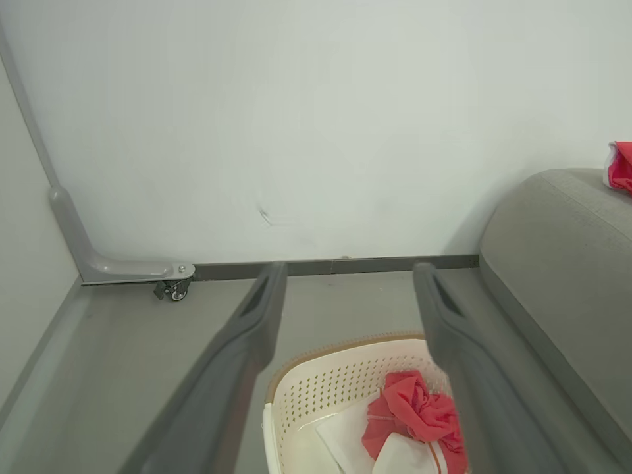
Input: Estimate the true distance between the spot at pixel (99, 266) and the spot at pixel (10, 457). Measure in cm. Roughly is fine. Return JSON.
Output: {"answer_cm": 30}
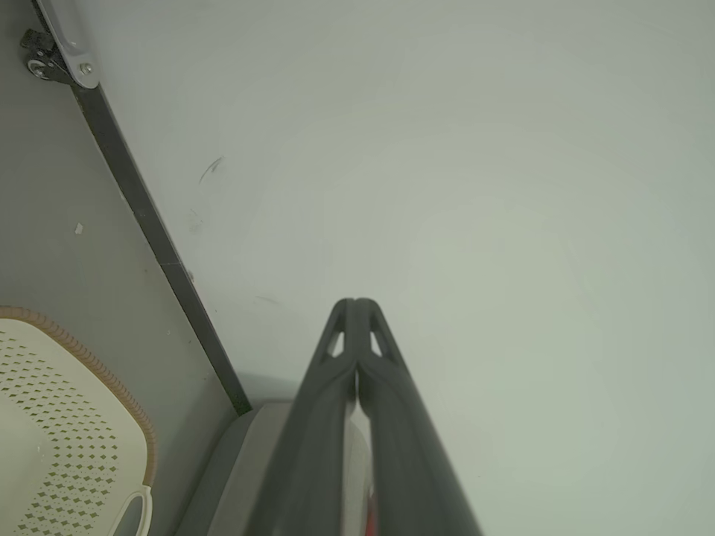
Input: Estimate the true distance between the spot at pixel (68, 116) and the spot at pixel (213, 83). Measure in cm. Roughly is fine. Return JSON.
Output: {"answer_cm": 24}
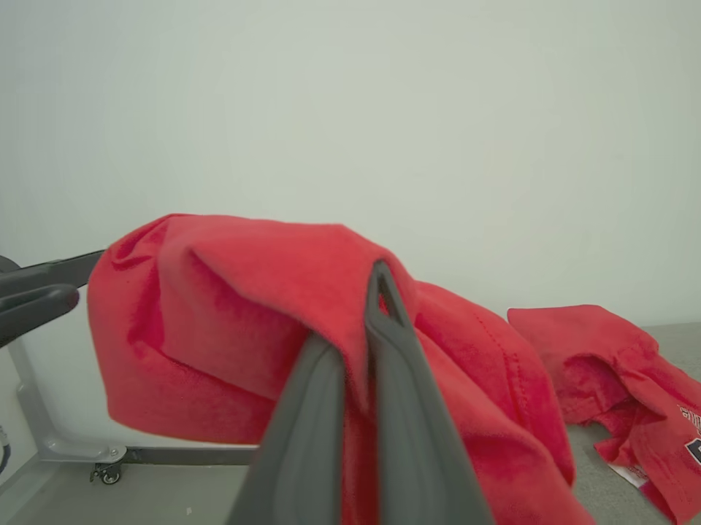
Input: Estimate the true distance between the spot at pixel (612, 324) and the spot at pixel (447, 144). Measure in cm. Roughly is fine. Return JSON.
Output: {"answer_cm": 34}
